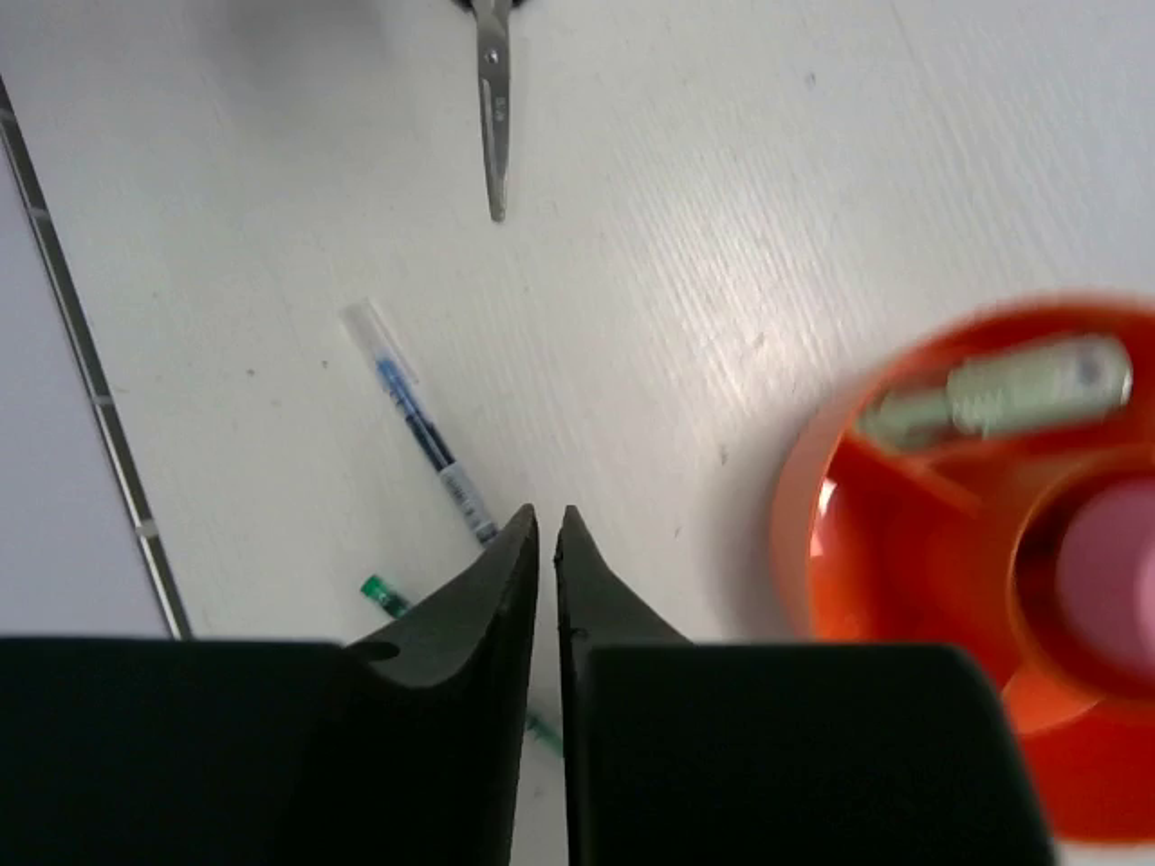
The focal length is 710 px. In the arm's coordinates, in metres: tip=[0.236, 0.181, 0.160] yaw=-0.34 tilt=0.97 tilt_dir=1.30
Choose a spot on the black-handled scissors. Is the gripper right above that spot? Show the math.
Black-handled scissors: at (495, 100)
Going straight down, the gripper lands at: (598, 509)
Error right in the picture: about -0.045 m
Error up in the picture: about 0.177 m
Picture right, in the arm's axes = (cos(yaw), sin(yaw)) = (cos(-0.34), sin(-0.34)) = (0.943, -0.333)
Picture up, in the arm's axes = (-sin(yaw), cos(yaw)) = (0.333, 0.943)
Move = error right * picture right + error up * picture up = -0.045 * (0.943, -0.333) + 0.177 * (0.333, 0.943) = (0.017, 0.182) m
Target = tip + move = (0.236, 0.181) + (0.017, 0.182) = (0.253, 0.363) m
Length of the move = sqrt(0.017^2 + 0.182^2) = 0.183 m
Lined up (within 0.02 m)? 0.183 >= 0.02, so no
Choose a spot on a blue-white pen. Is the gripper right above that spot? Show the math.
Blue-white pen: at (363, 320)
Going straight down, the gripper lands at: (598, 509)
Error right in the picture: about -0.103 m
Error up in the picture: about 0.082 m
Picture right, in the arm's axes = (cos(yaw), sin(yaw)) = (cos(-0.34), sin(-0.34)) = (0.943, -0.333)
Picture up, in the arm's axes = (-sin(yaw), cos(yaw)) = (0.333, 0.943)
Move = error right * picture right + error up * picture up = -0.103 * (0.943, -0.333) + 0.082 * (0.333, 0.943) = (-0.070, 0.112) m
Target = tip + move = (0.236, 0.181) + (-0.070, 0.112) = (0.166, 0.293) m
Length of the move = sqrt((-0.070)^2 + 0.112^2) = 0.132 m
Lined up (within 0.02 m)? 0.132 >= 0.02, so no
